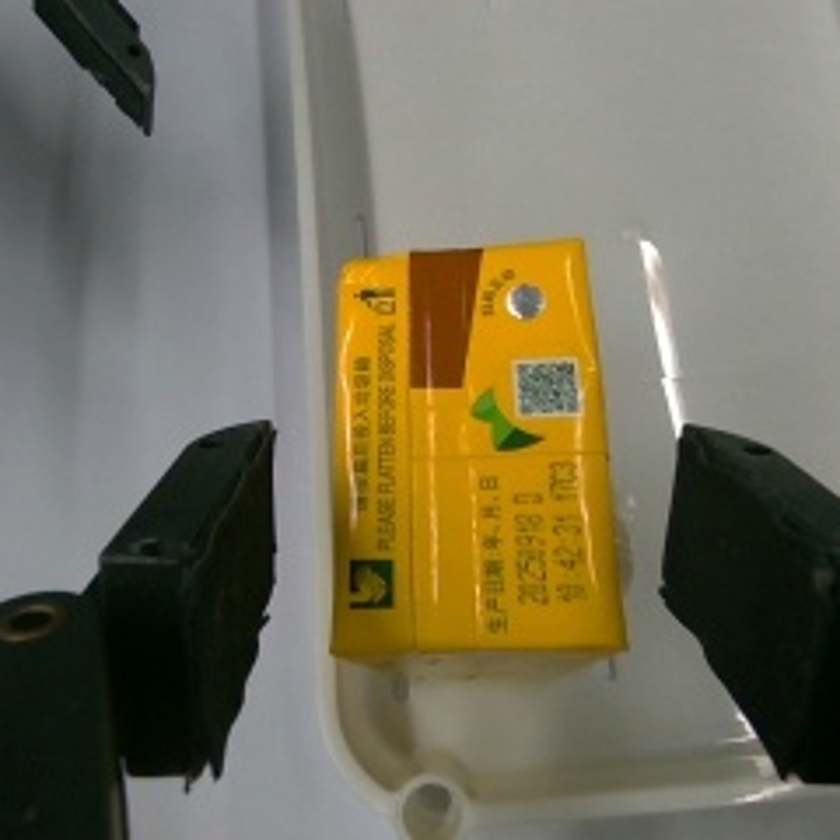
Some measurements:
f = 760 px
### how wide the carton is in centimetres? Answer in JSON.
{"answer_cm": 4}

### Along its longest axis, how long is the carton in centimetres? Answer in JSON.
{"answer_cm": 6}

